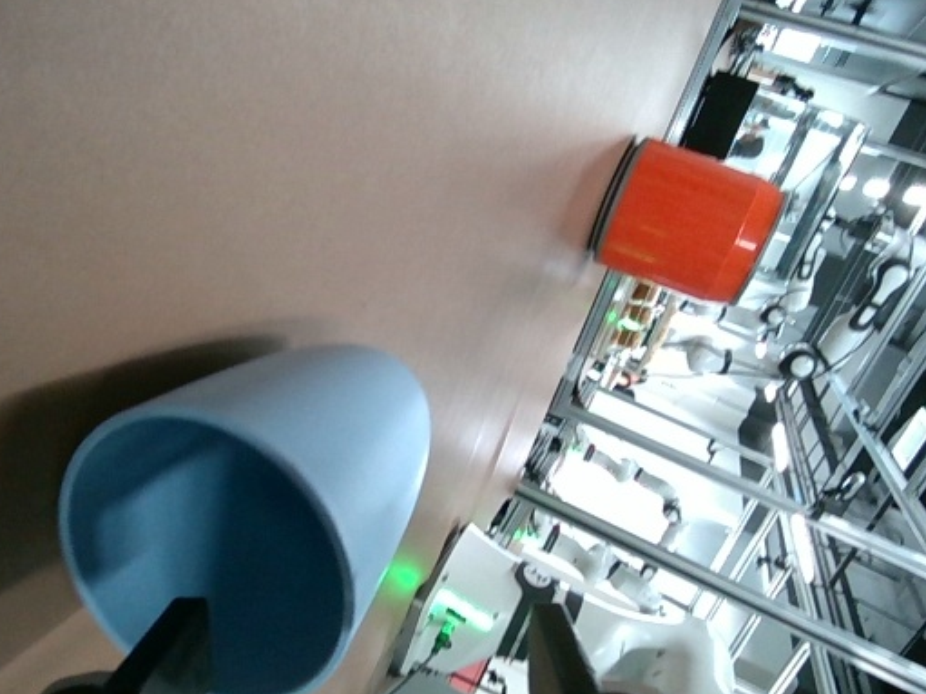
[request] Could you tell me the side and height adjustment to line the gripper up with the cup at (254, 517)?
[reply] left: 1.5 in, up: 0.7 in
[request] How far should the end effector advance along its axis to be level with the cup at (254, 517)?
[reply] 2.2 in
